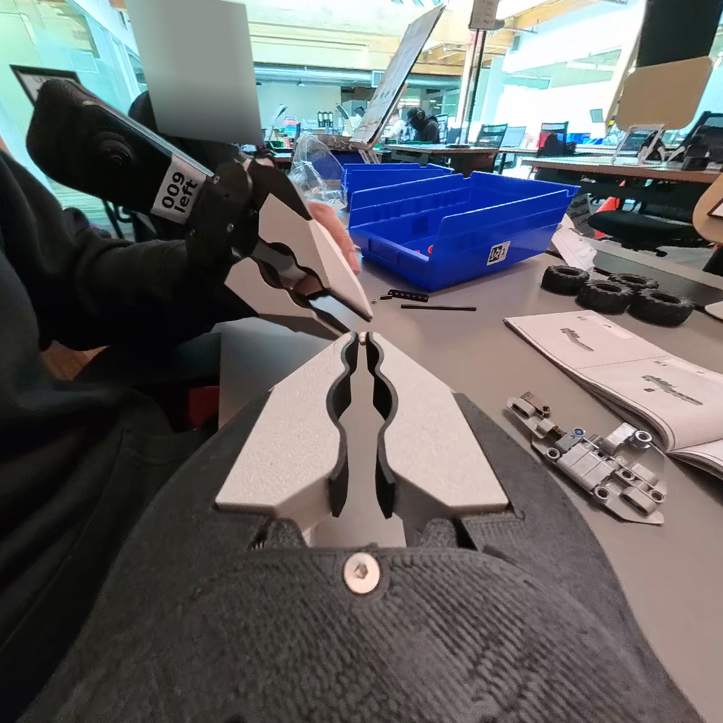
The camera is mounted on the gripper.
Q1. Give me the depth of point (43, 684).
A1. Approx. 120 mm

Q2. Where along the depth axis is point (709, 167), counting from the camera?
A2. Approx. 1302 mm

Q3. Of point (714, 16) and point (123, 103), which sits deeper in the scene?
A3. Point (123, 103)

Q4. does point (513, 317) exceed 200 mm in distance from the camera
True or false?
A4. True

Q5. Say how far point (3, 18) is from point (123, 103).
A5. Approx. 1196 mm

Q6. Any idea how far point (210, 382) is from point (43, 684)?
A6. Approx. 242 mm

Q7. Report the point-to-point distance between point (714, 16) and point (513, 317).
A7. Approx. 1853 mm

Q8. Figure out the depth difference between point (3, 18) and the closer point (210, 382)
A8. Approx. 2786 mm

